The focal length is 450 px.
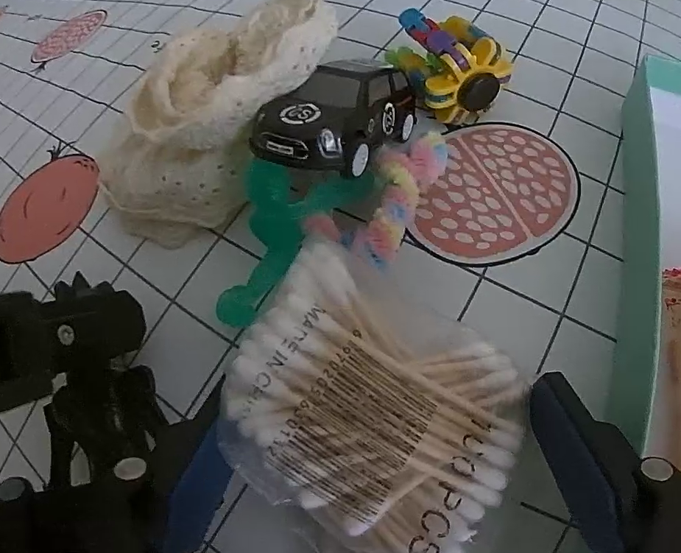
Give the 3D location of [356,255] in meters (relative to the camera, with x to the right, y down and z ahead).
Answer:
(0.004, -0.006, 0.118)

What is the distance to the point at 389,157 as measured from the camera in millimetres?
132

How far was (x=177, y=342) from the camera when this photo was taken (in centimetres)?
14.5

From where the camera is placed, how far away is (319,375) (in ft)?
0.320

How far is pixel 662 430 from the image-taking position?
10.2 centimetres

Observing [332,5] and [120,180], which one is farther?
[332,5]

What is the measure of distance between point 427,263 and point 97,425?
0.113 metres

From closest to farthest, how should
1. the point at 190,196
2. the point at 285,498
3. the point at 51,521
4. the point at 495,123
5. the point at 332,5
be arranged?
the point at 51,521, the point at 285,498, the point at 190,196, the point at 495,123, the point at 332,5

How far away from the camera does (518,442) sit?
0.096 m

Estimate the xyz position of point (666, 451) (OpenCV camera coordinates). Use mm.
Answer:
(92, 52, 99)

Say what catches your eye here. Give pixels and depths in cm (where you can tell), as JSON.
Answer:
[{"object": "colourful plastic wheel toy", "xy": [461, 68], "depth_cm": 14.1}, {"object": "crumpled cream lace cloth", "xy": [210, 105]}, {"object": "teal box", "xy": [637, 179], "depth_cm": 12.9}, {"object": "pastel fuzzy ring", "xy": [394, 201]}, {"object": "black toy car", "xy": [336, 120], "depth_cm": 12.1}]

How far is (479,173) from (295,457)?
11.8 cm

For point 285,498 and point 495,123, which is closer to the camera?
point 285,498

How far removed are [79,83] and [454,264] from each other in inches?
9.60

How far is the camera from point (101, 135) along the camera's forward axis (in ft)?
0.653

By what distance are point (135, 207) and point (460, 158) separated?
0.395 feet

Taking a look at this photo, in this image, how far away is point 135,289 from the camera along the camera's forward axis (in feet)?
0.515

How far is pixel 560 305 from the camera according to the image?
0.132 meters
